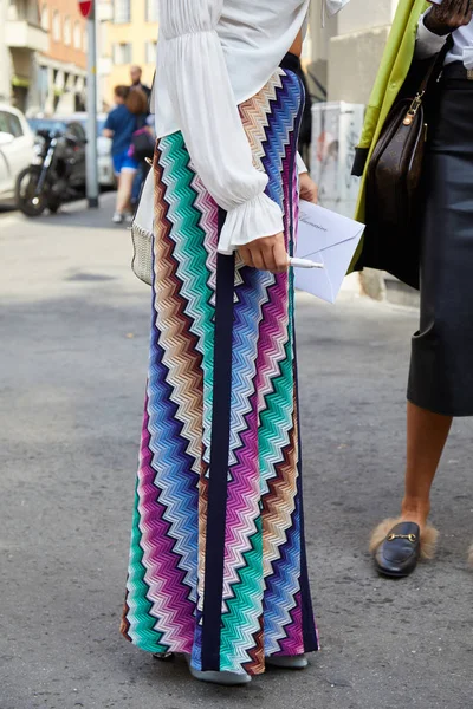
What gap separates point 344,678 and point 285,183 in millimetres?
1079

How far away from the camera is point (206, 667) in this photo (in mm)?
2449

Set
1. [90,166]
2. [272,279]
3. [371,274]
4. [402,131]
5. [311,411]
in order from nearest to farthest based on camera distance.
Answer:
[272,279] → [402,131] → [311,411] → [371,274] → [90,166]

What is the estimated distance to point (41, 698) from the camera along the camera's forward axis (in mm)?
2510

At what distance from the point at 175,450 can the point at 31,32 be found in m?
50.0

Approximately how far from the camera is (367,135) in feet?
10.8

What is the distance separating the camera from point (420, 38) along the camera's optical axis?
3.09 metres

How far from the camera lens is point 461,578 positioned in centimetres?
322

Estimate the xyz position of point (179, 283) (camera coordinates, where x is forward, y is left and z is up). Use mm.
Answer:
(2438, 117, 146)

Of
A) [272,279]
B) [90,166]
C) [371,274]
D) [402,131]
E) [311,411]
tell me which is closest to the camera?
[272,279]

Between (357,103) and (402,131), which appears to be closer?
(402,131)

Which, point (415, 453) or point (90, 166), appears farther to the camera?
point (90, 166)

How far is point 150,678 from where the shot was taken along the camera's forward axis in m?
2.62

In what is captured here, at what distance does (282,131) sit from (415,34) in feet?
2.85

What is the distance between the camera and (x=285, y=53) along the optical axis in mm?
2340

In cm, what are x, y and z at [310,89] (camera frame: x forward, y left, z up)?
(1077, -67, 239)

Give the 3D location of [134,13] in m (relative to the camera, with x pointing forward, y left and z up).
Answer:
(78.75, 6.73, 22.44)

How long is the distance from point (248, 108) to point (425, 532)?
1526 mm

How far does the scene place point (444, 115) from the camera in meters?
3.09

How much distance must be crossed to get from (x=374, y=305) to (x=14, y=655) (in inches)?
205

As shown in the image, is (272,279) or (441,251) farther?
(441,251)

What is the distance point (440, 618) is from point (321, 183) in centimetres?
554

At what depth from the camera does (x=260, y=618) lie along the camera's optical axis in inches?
97.4
